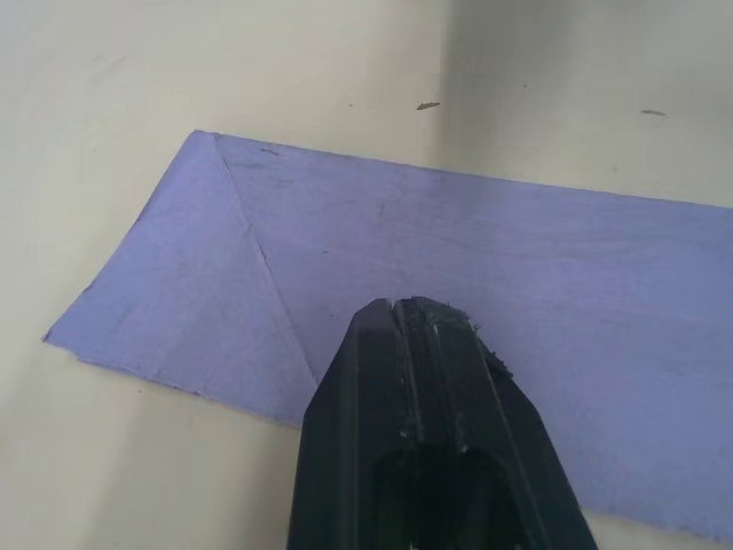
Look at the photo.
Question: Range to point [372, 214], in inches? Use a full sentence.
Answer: The camera is separated from point [372, 214] by 4.5 inches.

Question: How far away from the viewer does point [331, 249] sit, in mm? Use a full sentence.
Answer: The distance between the lens and point [331, 249] is 109 millimeters.

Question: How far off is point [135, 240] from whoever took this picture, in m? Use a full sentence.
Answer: The z-distance from the camera to point [135, 240] is 0.115 meters.

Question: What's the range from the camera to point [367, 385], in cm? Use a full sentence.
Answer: Point [367, 385] appears at a camera distance of 6.2 centimeters.

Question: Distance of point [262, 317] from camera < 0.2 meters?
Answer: Yep

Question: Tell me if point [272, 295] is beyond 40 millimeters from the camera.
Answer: Yep

